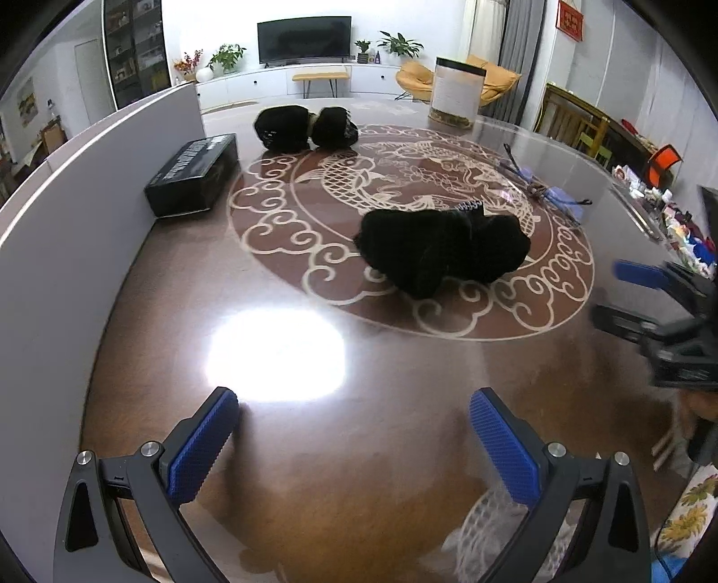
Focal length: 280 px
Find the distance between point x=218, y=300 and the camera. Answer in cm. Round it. Around 16 cm.
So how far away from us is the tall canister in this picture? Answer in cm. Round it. Around 33 cm.
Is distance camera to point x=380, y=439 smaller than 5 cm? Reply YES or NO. NO.
